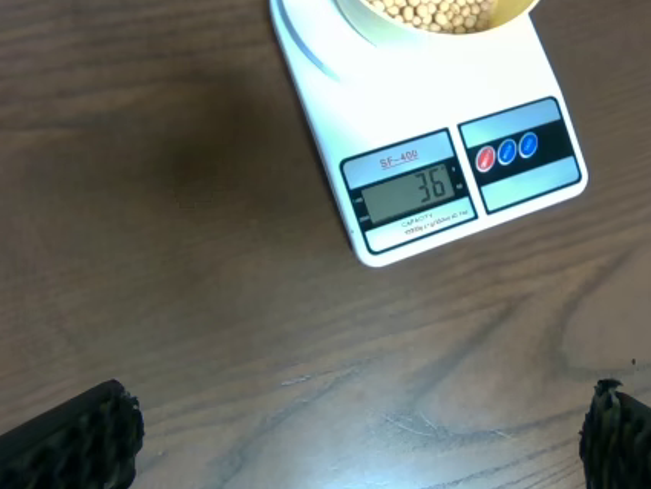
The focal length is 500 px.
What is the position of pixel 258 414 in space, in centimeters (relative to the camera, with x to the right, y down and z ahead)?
(-3.5, 9.1, 26.9)

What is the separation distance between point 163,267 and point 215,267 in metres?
0.027

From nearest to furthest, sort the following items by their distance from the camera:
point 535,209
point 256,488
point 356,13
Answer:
point 356,13 < point 256,488 < point 535,209

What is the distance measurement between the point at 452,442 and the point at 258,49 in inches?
10.05

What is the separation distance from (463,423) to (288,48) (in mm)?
233

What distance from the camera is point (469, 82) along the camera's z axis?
0.284 meters

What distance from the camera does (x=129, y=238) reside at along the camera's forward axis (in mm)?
279

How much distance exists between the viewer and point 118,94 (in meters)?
0.292

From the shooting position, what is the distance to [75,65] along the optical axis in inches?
11.52

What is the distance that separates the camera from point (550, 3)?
32.3 centimetres

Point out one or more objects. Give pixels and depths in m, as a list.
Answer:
- scale [333, 97]: 0.275 m
- bowl [530, 2]: 0.226 m

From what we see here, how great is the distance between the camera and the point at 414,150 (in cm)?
27.6

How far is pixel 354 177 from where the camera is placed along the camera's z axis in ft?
0.892

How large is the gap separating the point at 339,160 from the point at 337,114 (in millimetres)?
26

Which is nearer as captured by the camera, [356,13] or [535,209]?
[356,13]

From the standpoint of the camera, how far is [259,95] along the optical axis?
0.298 metres

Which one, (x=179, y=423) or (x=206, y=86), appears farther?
(x=206, y=86)

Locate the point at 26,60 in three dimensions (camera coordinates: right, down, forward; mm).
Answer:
(-166, -103, 291)
